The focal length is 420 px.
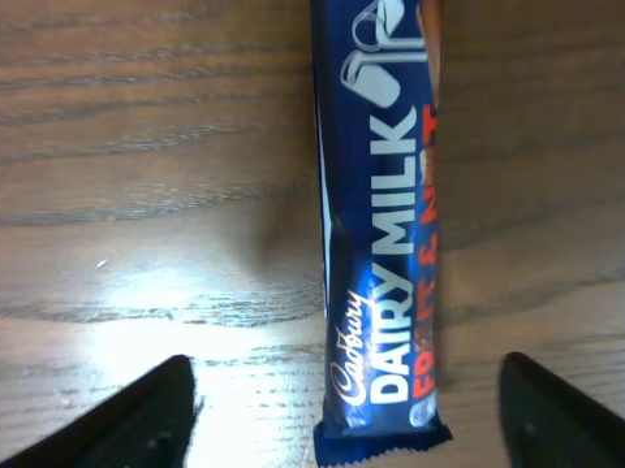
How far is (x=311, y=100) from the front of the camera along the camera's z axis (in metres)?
0.110

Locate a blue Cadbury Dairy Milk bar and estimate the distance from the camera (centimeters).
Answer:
[376, 234], 9.3 centimeters

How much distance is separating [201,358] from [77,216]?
0.054 meters

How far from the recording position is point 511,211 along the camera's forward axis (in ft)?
0.378

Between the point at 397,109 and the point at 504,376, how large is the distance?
0.062 m

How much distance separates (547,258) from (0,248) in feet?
0.511

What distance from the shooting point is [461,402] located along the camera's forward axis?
0.436 ft

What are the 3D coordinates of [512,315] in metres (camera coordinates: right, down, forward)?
(0.061, 0.025, 0.124)

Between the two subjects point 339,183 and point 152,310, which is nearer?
point 339,183

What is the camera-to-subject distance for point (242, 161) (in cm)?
11.4

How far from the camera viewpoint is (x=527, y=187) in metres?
0.113

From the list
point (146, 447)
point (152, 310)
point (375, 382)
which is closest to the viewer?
point (146, 447)

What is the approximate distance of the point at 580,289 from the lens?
0.121 metres

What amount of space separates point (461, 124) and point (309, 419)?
101 mm

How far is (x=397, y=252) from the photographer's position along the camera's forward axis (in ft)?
0.309

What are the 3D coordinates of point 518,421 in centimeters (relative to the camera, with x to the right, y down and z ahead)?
(4.2, 3.8, 8.2)

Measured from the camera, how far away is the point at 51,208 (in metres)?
0.120
